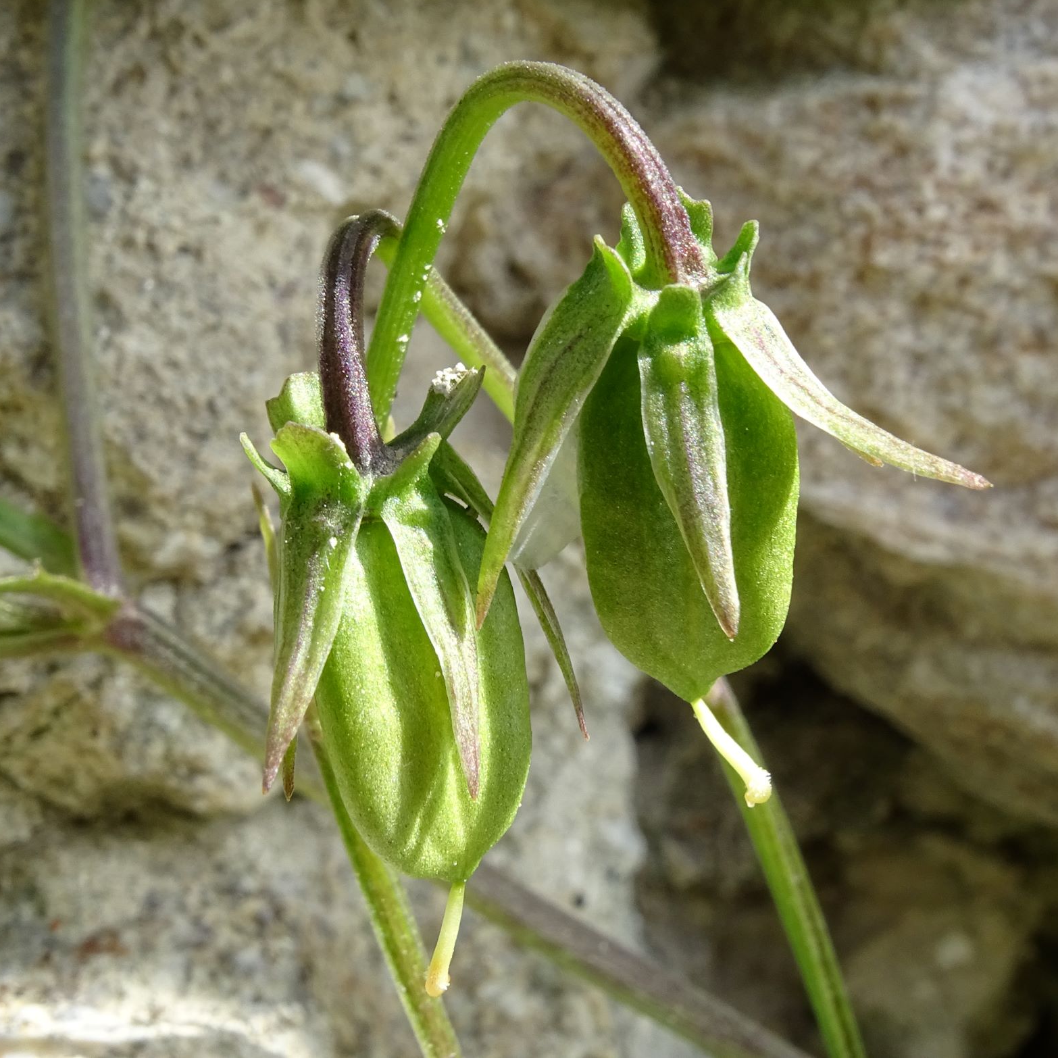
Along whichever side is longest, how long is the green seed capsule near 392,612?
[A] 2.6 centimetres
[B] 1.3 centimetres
A
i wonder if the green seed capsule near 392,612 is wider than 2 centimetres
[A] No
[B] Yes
A
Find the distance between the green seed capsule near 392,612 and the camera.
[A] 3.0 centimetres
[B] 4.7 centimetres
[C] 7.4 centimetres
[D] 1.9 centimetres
C
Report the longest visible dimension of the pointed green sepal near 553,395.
1.3 centimetres
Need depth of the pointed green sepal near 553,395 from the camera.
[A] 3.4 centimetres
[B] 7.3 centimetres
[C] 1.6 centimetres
B
